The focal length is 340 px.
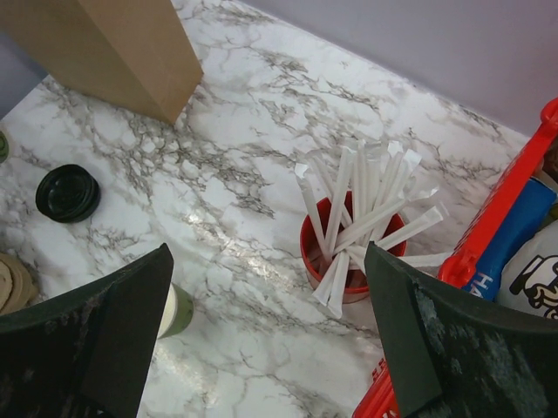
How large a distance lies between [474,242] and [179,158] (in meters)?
0.465

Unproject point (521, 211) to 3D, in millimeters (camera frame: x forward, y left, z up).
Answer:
(305, -217, 0)

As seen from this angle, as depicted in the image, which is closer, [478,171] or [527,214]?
[527,214]

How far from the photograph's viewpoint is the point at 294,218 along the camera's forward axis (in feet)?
1.706

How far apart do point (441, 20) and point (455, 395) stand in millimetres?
529

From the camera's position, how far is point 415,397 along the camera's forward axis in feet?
0.317

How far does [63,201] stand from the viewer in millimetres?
540

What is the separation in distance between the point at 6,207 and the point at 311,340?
1.816 ft

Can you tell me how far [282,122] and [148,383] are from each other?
1.453ft

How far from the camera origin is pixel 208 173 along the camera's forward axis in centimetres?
56.0

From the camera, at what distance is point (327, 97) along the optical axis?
1.924 feet

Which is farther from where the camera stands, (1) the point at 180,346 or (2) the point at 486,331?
(1) the point at 180,346

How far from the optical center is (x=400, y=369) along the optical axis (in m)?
0.108

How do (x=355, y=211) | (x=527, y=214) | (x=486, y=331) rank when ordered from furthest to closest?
(x=355, y=211), (x=527, y=214), (x=486, y=331)

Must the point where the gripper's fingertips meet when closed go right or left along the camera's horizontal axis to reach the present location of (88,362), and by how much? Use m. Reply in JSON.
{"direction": "left", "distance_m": 0.042}

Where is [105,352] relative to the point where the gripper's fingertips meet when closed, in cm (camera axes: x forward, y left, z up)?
(-5.6, 4.2, -1.9)

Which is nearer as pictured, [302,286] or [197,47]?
[302,286]

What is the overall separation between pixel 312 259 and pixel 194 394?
24.1 cm

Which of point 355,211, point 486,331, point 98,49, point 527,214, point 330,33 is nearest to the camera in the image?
point 486,331

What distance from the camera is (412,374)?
0.098 m

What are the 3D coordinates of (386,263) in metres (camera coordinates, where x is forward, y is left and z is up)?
(0.122, -0.038, -0.019)

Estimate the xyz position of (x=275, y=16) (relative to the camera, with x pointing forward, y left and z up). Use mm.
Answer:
(662, 12, 380)

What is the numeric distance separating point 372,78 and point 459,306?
579 millimetres

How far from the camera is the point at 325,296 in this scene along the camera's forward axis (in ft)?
0.968

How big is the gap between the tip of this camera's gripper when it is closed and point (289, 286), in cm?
35.0

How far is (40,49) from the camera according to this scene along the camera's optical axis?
0.525 metres

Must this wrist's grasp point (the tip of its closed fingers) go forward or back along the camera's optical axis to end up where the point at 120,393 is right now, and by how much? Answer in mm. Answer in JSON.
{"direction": "back", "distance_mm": 47}
